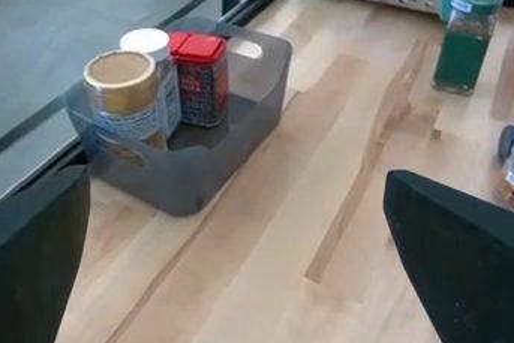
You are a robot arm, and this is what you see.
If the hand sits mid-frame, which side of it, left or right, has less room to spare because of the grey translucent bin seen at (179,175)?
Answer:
Left.
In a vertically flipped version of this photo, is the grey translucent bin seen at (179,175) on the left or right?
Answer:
Left.
